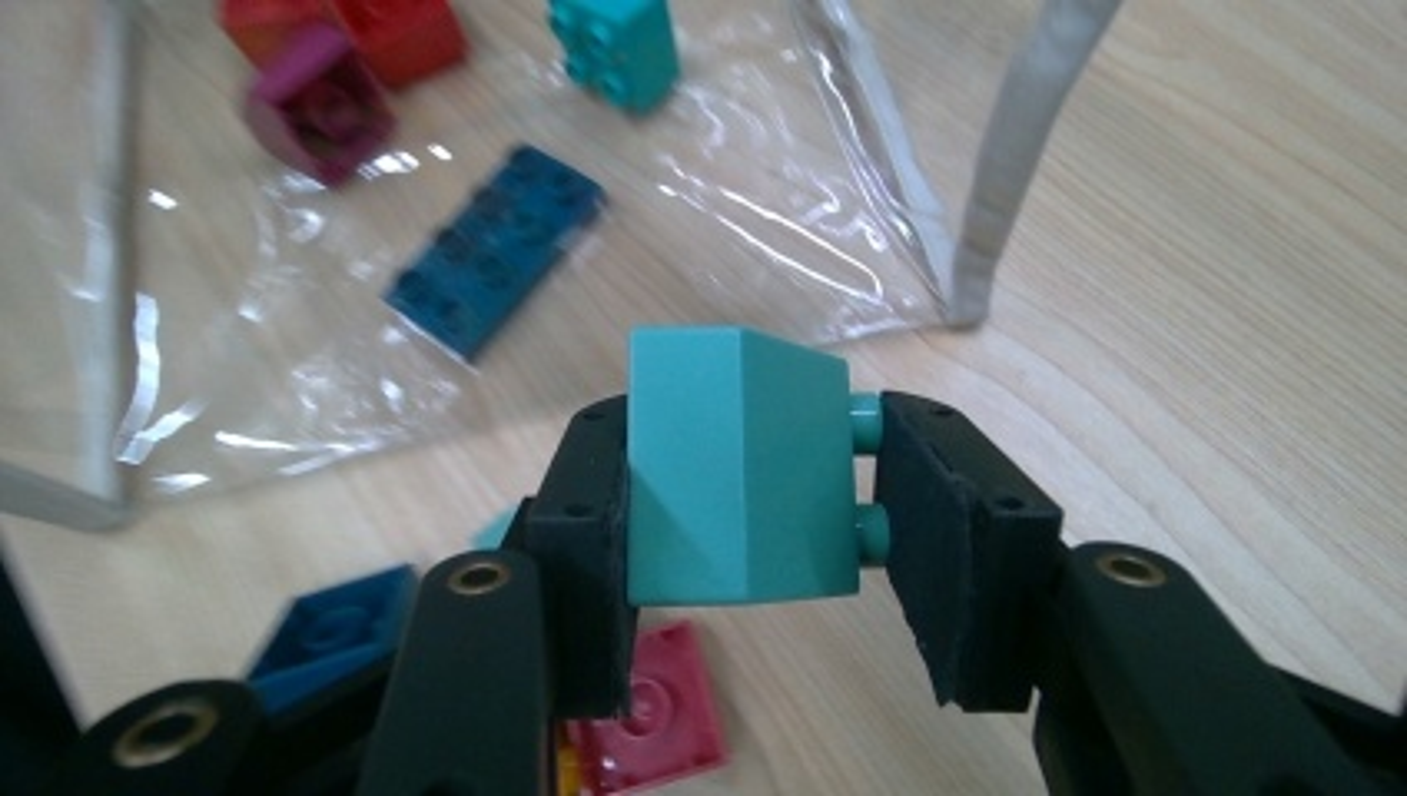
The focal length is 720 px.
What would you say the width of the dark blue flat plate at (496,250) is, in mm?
Probably around 31 mm.
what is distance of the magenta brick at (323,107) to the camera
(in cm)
Maybe 20.8 cm.
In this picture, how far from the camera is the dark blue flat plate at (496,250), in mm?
Depth: 203 mm.
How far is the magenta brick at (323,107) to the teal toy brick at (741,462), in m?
Somewhere around 0.192 m.
